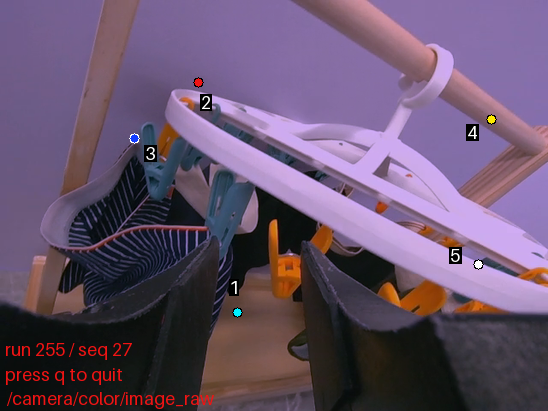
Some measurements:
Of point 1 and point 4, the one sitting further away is point 1.
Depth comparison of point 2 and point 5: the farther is point 2.
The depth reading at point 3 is 42.6 cm.
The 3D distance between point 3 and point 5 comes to 40.1 cm.
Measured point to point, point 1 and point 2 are 47.8 cm apart.
